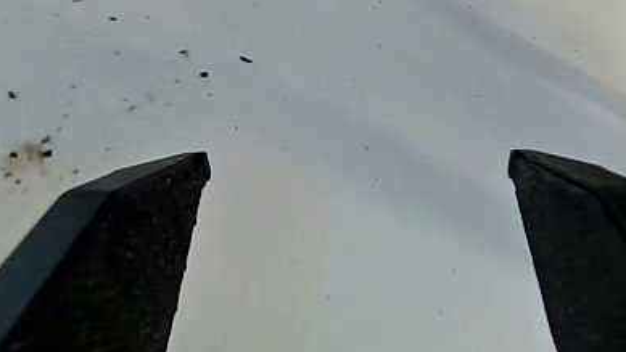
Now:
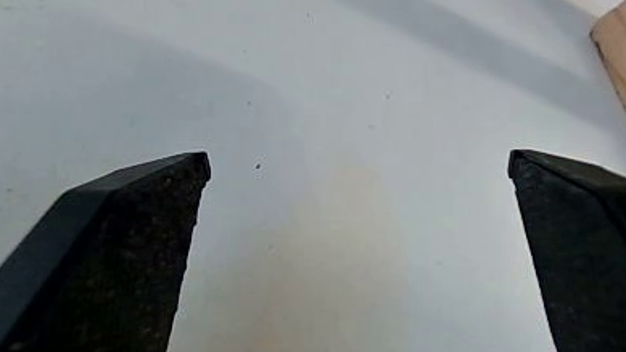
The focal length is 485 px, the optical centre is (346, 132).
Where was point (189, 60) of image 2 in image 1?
[271, 250]
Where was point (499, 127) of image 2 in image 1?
hidden
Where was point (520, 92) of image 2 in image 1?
hidden
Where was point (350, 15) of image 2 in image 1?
[414, 176]
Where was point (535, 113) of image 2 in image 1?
hidden
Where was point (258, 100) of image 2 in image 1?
[335, 291]
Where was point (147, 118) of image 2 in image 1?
[237, 326]
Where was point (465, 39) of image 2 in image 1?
hidden
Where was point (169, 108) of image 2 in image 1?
[256, 312]
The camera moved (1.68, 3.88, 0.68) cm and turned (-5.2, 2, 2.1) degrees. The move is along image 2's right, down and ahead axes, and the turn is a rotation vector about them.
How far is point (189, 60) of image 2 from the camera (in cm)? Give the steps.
Match in image 1: (271, 250)
Lens distortion: small
Corrected for the turn = (271, 250) rotated by (5.2, -2, -2.1) degrees = (259, 208)
Shift in y = 208 - 60 = 148 px
Pixels from centre = 208 - 132 = 76 px
Depth = (focal length · move down - pixels from centre · move ahead) / shift = (485 · 3.88 - 76 · 0.68) / 148 = (1881.8 - 51.68) / 148 = 1830.12 / 148 = 12.4 cm
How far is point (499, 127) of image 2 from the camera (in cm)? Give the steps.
Match in image 1: hidden, so can't triangulate
Depth ≈ 16.0 cm
